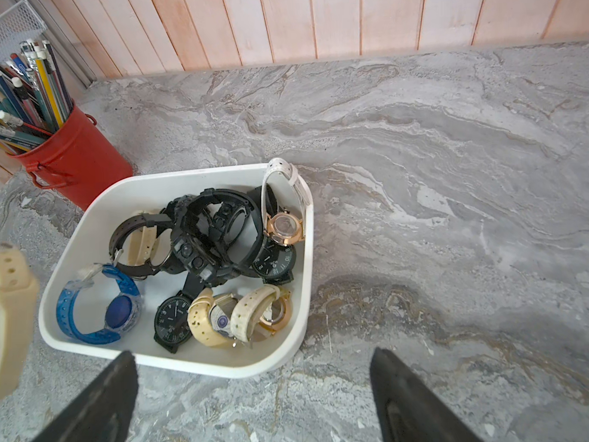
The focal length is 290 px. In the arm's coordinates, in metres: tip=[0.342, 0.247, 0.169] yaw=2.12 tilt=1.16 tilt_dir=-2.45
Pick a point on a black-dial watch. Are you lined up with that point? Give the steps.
Black-dial watch: pixel (275, 261)
Where the gripper would land, going straight down: (326, 412)
Error right in the picture ≈ -0.023 m
Error up in the picture ≈ 0.097 m
Picture right, in the arm's axes = (cos(yaw), sin(yaw)) = (cos(2.12), sin(2.12)) = (-0.522, 0.853)
Picture up, in the arm's axes = (-sin(yaw), cos(yaw)) = (-0.853, -0.522)
Move = error right × picture right + error up × picture up = -0.023 × (-0.522, 0.853) + 0.097 × (-0.853, -0.522) = (-0.071, -0.070) m
Target = tip + move = (0.342, 0.247) + (-0.071, -0.070) = (0.271, 0.177) m
Length of the move = √((-0.071)² + (-0.070)²) = 0.100 m
Lined up (within 0.02 m)? 0.100 ≥ 0.02, so no
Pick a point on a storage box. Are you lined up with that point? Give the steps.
Storage box: pixel (140, 192)
Where the gripper would land, going straight down: (326, 412)
Error right in the picture ≈ -0.173 m
Error up in the picture ≈ 0.193 m
Picture right, in the arm's axes = (cos(yaw), sin(yaw)) = (cos(2.12), sin(2.12)) = (-0.522, 0.853)
Picture up, in the arm's axes = (-sin(yaw), cos(yaw)) = (-0.853, -0.522)
Move = error right × picture right + error up × picture up = -0.173 × (-0.522, 0.853) + 0.193 × (-0.853, -0.522) = (-0.074, -0.248) m
Target = tip + move = (0.342, 0.247) + (-0.074, -0.248) = (0.268, -0.001) m
Length of the move = √((-0.074)² + (-0.248)²) = 0.259 m
Lined up (within 0.02 m)? 0.259 ≥ 0.02, so no
